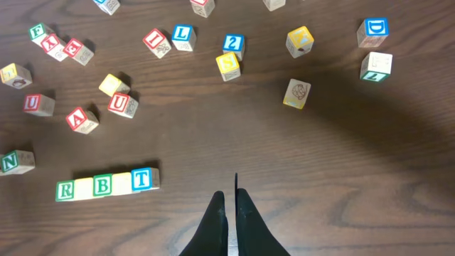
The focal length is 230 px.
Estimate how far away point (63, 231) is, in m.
0.36
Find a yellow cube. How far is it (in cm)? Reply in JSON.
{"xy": [112, 85], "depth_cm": 37.0}
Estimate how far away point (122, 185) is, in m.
0.33
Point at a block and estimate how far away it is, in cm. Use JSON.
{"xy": [377, 63], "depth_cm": 32.5}
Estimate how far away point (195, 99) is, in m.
0.38
